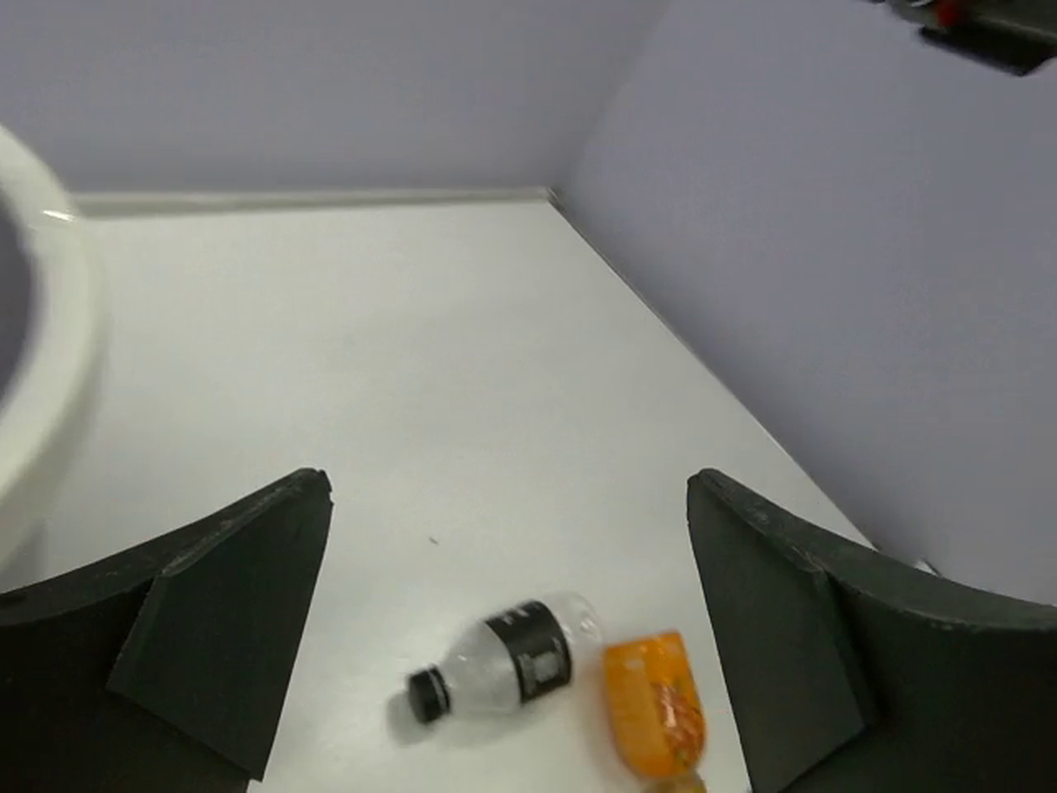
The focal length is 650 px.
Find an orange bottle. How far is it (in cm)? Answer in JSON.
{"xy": [651, 693], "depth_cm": 44.0}
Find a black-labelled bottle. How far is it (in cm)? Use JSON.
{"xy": [526, 651], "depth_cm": 41.4}
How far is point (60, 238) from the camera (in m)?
0.196
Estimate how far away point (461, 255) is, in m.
0.787
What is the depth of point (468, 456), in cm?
58.0
